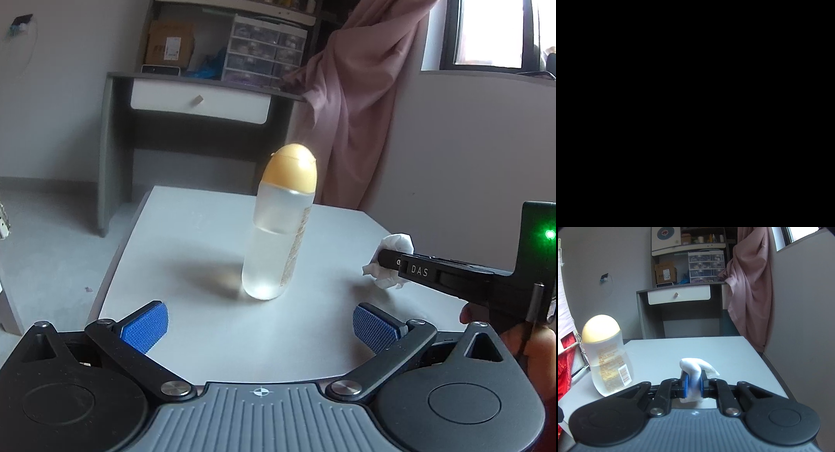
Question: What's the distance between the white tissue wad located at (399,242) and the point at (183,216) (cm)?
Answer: 27.3

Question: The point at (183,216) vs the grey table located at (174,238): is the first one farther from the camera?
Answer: Yes.

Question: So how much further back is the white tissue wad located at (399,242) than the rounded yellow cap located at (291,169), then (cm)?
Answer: 7.3

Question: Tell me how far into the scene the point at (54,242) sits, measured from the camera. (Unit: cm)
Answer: 104.0

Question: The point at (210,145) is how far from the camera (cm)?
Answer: 162.4

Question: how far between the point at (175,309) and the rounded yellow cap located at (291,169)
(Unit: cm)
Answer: 14.2

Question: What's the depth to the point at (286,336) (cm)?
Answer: 21.5

